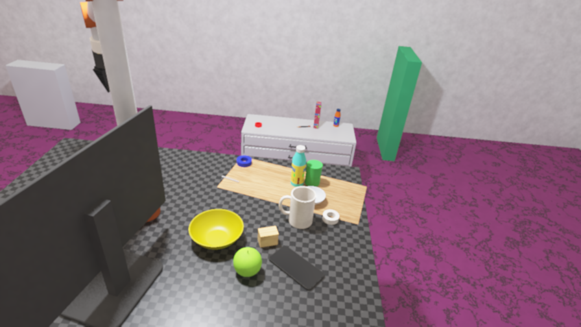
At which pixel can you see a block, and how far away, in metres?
(268,236), 1.088 metres

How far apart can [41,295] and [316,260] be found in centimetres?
67.2

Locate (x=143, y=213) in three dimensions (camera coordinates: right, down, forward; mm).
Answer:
(-404, 138, 1000)

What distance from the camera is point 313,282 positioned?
1.002 m

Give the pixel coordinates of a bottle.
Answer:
[298, 167]

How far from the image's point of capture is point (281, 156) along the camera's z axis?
2.575 meters

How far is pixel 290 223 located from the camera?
119.7 centimetres

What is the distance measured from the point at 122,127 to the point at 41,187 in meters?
0.229

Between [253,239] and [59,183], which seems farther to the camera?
[253,239]

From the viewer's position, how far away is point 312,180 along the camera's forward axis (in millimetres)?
1358

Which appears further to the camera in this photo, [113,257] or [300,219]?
[300,219]

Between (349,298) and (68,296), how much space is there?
66.9 cm

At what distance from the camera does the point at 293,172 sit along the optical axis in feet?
4.397

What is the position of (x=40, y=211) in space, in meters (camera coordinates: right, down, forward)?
(-0.458, 0.087, 0.668)

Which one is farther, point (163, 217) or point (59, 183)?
point (163, 217)

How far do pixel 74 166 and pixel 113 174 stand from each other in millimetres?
123

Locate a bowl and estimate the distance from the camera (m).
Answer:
[216,228], 1.150 m

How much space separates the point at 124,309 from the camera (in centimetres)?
88.9

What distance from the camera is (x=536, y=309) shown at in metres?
2.035

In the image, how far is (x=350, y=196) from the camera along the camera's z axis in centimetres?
134.5
